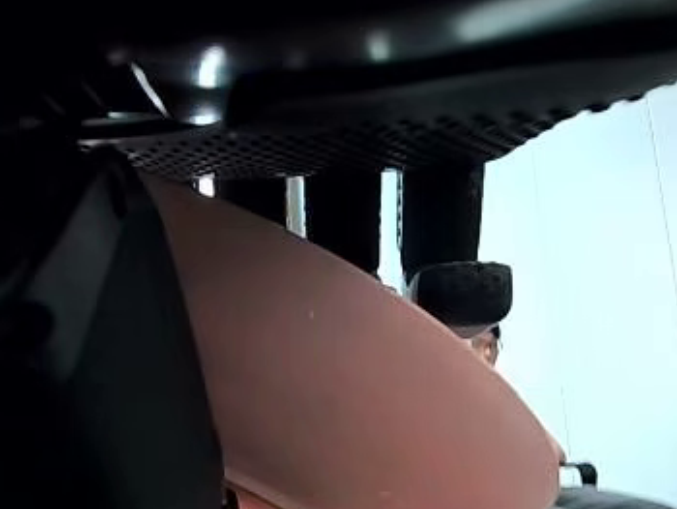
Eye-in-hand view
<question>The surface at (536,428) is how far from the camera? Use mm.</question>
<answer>94 mm</answer>
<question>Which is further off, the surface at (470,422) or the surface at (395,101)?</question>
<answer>the surface at (470,422)</answer>
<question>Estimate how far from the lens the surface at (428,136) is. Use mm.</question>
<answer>77 mm</answer>
